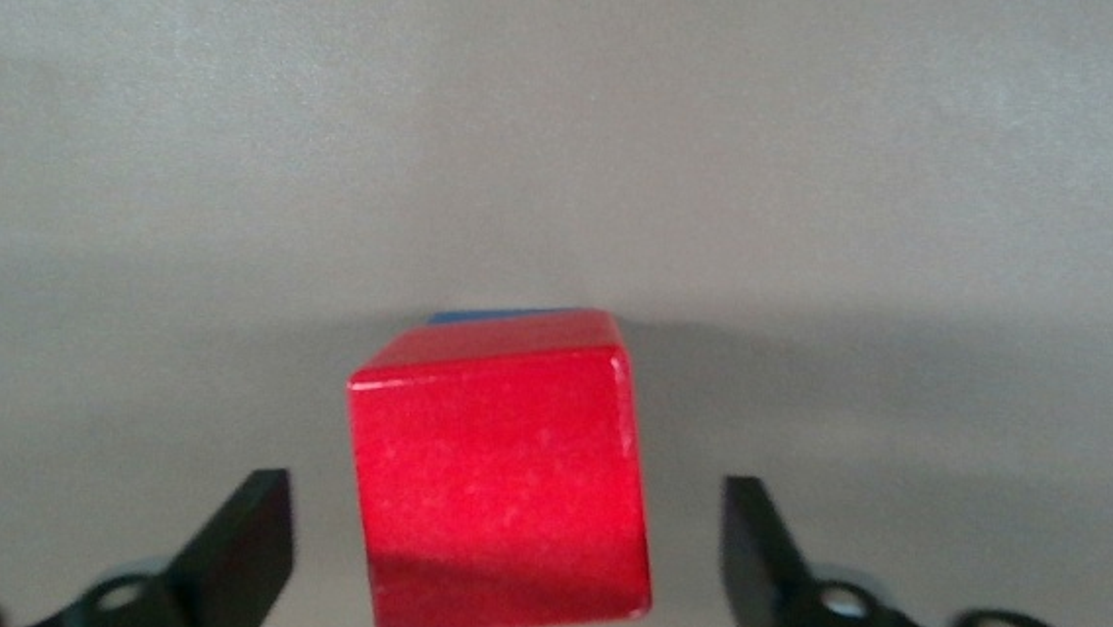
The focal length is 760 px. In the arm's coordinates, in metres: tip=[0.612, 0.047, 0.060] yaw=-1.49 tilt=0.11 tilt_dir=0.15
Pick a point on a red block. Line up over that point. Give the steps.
Red block: pixel (498, 473)
Going straight down, the gripper lands at: (515, 496)
Offset right in the picture ≈ -0.001 m
Offset up in the picture ≈ 0.015 m
Picture right, in the arm's axes = (cos(yaw), sin(yaw)) = (cos(-1.49), sin(-1.49)) = (0.081, -0.997)
Picture up, in the arm's axes = (-sin(yaw), cos(yaw)) = (0.997, 0.081)
Move = offset right × picture right + offset up × picture up = -0.001 × (0.081, -0.997) + 0.015 × (0.997, 0.081) = (0.015, 0.002) m
Target = tip + move = (0.612, 0.047) + (0.015, 0.002) = (0.627, 0.049) m
Length of the move = √(0.015² + 0.002²) = 0.015 m
Already lined up (within 0.02 m)? 0.015 < 0.02, so yes
